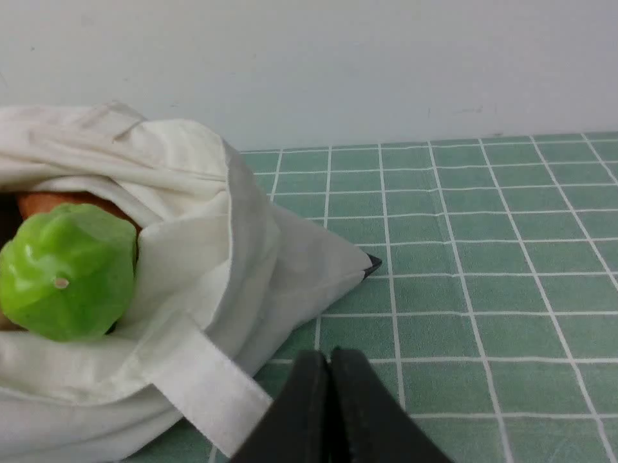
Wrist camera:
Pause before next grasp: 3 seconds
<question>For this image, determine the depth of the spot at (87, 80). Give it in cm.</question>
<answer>55.3 centimeters</answer>
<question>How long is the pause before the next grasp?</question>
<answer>The pause before the next grasp is 3 seconds.</answer>
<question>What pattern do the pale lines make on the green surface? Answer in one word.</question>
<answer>Grid</answer>
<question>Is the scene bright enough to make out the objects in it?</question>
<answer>Yes, the scene is lit well enough to make out the objects clearly.</answer>
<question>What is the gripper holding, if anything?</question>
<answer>The gripper doesn't appear to be holding anything.</answer>
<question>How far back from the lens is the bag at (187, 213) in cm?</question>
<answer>27.0 centimeters</answer>
